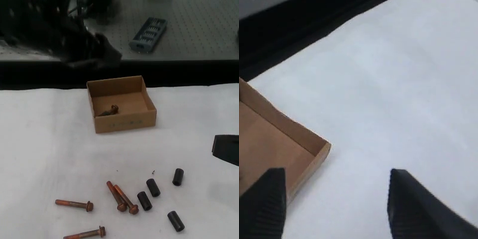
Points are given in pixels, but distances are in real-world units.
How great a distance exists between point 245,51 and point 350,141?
19.4 centimetres

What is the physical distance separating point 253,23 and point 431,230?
428 mm

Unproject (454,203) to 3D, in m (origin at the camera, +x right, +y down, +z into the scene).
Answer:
(0.127, 0.112, 0.411)

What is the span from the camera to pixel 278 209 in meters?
0.104

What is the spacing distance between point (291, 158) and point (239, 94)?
11.0 cm

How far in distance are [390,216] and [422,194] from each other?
0.026 meters

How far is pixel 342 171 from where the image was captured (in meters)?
0.389

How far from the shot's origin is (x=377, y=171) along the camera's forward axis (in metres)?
0.404

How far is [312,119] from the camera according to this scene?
41.5cm

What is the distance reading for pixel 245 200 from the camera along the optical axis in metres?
0.088

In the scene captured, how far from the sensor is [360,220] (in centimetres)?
36.5

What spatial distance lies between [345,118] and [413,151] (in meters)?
0.110

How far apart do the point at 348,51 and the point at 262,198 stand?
17.20 inches

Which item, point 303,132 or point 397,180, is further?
point 303,132

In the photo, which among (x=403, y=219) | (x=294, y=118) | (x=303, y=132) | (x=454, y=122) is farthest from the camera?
(x=454, y=122)

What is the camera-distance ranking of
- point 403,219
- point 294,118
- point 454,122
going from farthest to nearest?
point 454,122 → point 294,118 → point 403,219

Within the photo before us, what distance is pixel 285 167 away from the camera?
1.204 feet

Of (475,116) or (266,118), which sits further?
(475,116)

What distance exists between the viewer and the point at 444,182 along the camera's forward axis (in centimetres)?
42.4

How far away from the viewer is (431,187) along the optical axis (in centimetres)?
41.3

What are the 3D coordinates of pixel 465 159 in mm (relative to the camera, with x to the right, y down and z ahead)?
(155, 59, 453)

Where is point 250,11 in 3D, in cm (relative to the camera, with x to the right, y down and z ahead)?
(-15.6, -15.7, 41.8)

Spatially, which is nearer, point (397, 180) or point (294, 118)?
point (397, 180)
